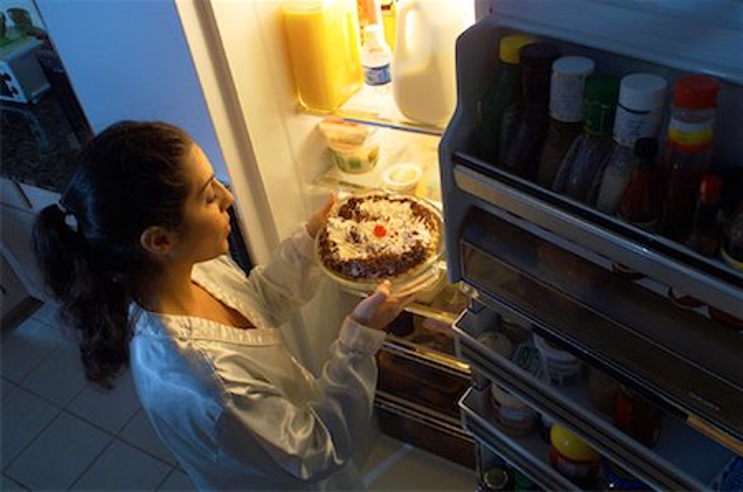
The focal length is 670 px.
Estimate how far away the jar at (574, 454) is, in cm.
113.5
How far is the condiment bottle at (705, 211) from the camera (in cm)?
71.3
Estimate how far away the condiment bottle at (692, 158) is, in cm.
68.9
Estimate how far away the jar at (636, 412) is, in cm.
94.5
